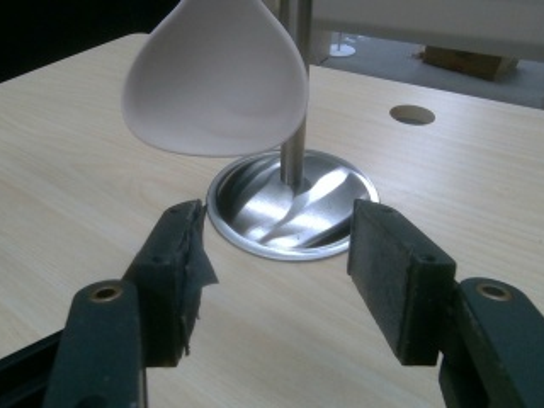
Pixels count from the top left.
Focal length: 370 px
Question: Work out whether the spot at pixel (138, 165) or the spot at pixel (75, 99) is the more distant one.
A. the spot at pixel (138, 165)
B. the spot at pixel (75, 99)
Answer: B

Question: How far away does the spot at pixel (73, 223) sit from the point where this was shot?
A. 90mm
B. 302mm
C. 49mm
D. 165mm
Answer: B

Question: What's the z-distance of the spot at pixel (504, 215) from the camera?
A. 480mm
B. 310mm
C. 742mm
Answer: B

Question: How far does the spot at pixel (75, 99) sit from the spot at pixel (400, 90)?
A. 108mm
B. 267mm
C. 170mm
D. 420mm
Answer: D

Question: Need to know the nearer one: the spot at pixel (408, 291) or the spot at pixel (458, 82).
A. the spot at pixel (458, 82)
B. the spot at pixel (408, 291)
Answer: B

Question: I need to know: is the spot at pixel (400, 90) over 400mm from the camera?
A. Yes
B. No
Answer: A

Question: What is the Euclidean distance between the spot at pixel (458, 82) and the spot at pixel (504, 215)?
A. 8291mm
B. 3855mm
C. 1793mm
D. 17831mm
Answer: C

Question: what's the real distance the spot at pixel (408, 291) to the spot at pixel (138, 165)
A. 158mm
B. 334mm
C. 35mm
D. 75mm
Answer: B

